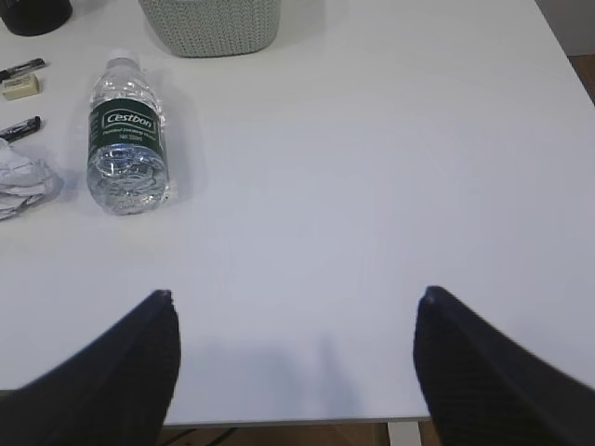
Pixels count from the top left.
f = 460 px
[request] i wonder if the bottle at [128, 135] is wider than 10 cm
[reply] No
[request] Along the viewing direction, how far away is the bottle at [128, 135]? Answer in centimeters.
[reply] 36.9 cm
